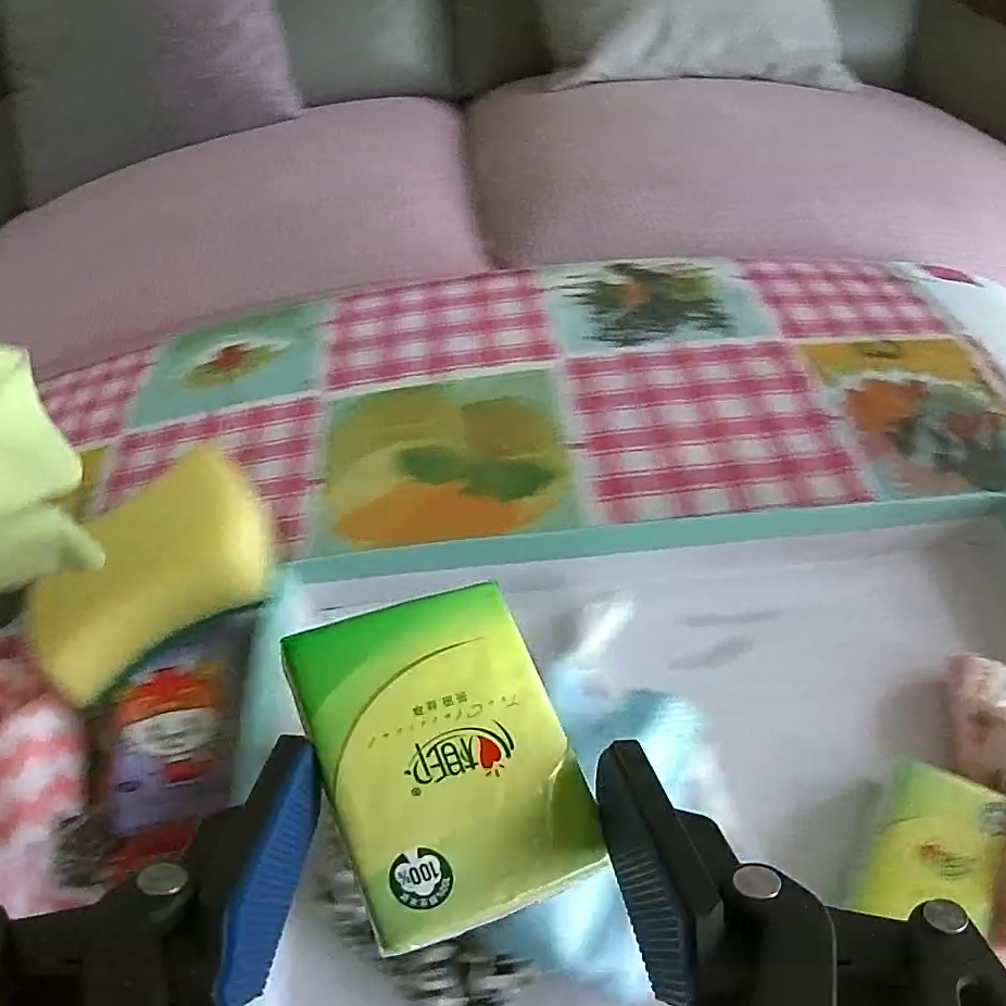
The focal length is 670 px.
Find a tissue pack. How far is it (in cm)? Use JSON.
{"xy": [439, 766], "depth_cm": 11.0}
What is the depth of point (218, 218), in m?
0.508
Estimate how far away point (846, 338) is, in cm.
29.7
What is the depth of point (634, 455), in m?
0.274
